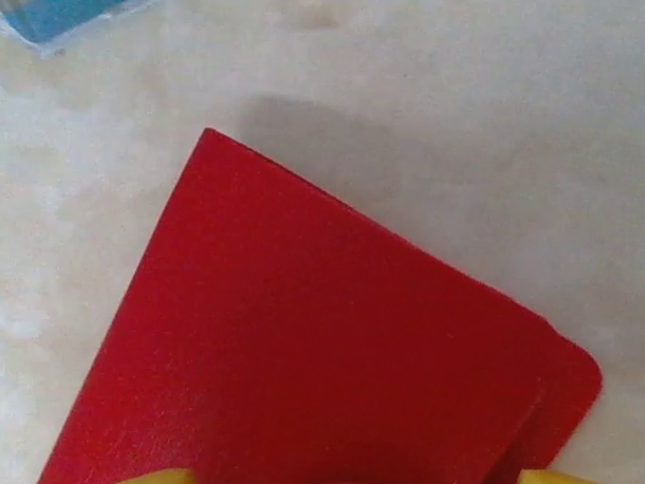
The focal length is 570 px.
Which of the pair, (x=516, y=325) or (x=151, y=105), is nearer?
(x=516, y=325)

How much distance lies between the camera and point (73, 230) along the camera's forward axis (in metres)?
0.129

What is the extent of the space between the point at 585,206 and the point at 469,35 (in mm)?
37

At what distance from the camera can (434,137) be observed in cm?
10.4

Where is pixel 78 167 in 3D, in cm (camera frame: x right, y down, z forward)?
(-5.4, -1.6, 12.9)

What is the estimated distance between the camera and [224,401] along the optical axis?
9.8cm

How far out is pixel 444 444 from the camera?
3.44 inches

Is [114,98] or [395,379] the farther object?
[114,98]

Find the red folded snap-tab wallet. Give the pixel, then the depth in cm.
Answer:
[323, 365], 9.3 cm

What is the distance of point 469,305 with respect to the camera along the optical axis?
87 mm

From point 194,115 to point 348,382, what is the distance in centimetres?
6.4

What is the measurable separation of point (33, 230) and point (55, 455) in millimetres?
52

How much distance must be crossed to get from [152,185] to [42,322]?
0.043 metres

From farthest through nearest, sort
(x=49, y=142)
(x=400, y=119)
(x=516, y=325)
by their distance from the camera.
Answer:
1. (x=49, y=142)
2. (x=400, y=119)
3. (x=516, y=325)

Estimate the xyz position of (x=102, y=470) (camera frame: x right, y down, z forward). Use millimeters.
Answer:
(-42, 43, 106)

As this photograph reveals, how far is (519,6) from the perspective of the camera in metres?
0.100

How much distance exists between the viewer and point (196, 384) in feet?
0.329

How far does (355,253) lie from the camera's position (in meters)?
0.092
